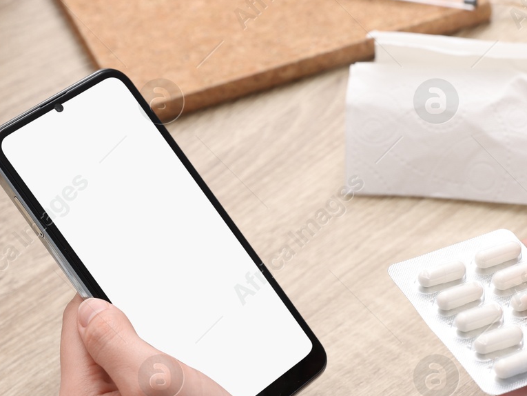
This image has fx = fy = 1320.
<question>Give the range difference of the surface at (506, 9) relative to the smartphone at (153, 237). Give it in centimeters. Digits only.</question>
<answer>17.0</answer>
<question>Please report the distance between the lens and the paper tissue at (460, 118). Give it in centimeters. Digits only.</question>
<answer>66.5</answer>
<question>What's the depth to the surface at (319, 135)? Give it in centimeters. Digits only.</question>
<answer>69.4</answer>
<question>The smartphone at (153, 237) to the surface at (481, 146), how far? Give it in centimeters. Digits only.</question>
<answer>18.1</answer>
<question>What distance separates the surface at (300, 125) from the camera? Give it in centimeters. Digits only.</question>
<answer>69.9</answer>
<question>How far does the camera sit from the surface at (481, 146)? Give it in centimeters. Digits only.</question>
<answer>66.4</answer>
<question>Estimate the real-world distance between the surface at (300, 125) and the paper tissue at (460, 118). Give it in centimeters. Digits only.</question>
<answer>8.7</answer>
